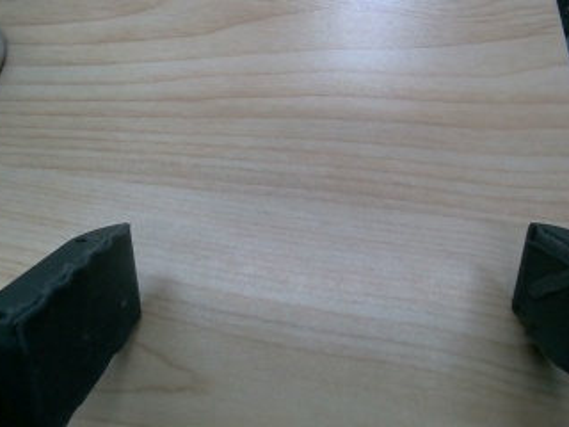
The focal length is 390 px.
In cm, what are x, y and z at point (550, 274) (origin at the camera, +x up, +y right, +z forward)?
(-1.2, 5.1, 7.2)

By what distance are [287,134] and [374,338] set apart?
0.213ft

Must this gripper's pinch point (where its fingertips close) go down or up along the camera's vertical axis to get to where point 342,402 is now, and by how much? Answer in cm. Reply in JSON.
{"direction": "down", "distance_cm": 3.6}

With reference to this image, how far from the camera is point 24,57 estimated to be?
0.138 m

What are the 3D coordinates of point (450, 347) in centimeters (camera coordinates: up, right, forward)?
(-3.2, 4.0, 9.1)

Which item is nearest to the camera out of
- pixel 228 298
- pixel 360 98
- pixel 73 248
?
pixel 73 248

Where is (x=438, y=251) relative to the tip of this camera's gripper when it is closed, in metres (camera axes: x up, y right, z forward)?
(-0.004, 0.030, -0.010)

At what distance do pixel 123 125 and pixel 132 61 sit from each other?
28 mm

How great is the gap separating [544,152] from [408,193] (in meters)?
0.046

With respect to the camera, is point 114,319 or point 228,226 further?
point 228,226

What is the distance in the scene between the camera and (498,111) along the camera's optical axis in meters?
0.123

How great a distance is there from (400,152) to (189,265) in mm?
70

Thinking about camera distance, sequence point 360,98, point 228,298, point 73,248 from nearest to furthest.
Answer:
point 73,248
point 228,298
point 360,98

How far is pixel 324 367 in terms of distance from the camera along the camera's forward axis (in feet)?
0.295

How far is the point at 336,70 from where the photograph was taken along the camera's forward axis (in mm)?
132

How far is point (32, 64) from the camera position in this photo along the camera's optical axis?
0.446ft

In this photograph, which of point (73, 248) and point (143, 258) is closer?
point (73, 248)

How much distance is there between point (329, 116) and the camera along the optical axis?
123 mm

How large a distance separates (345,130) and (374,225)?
0.033m

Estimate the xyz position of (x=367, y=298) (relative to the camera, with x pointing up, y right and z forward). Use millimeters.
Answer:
(-21, 21, 97)

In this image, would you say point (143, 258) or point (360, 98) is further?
point (360, 98)

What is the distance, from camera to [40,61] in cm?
13.7

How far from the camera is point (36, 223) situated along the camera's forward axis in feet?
0.354

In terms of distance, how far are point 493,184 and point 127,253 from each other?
100mm

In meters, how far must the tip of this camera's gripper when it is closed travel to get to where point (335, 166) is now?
0.021

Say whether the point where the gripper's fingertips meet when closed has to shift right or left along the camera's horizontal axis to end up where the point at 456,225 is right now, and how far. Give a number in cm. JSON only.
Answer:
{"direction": "right", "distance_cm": 3.6}

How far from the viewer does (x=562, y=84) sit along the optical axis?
12.8 centimetres
